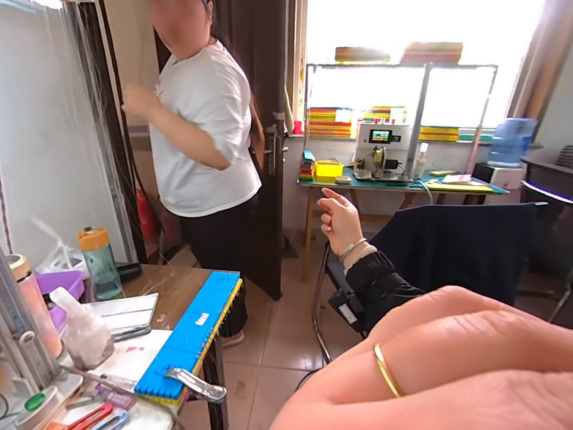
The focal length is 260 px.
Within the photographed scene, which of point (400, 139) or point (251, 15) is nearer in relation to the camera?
point (251, 15)

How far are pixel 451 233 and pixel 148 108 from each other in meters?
0.872

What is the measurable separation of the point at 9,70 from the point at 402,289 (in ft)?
3.512

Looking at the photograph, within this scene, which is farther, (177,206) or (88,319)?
(177,206)

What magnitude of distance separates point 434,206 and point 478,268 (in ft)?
0.705

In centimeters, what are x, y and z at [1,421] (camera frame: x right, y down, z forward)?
(-44.0, 32.0, 40.0)

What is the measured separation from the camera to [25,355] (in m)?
0.415

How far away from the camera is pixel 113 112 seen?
3.328 feet

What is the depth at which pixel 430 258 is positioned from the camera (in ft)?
2.490

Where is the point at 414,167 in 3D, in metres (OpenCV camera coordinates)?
(0.824, -0.308, 1.665)

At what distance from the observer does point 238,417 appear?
3.292 ft

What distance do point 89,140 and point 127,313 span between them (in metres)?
0.670

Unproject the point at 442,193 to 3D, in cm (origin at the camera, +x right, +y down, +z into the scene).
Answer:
(95.3, -13.0, 157.3)

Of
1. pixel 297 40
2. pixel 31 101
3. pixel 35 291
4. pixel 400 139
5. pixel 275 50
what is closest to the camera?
pixel 35 291

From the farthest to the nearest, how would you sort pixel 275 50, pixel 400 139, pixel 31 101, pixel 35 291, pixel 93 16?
pixel 400 139, pixel 275 50, pixel 93 16, pixel 31 101, pixel 35 291

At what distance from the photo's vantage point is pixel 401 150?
161.0cm

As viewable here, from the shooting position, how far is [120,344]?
557 mm

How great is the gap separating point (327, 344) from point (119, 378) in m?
1.091

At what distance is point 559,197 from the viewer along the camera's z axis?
122.8 cm

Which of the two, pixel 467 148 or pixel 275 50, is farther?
pixel 467 148

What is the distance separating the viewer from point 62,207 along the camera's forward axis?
859mm

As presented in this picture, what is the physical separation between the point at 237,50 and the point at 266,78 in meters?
0.233

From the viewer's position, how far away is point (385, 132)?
1595mm
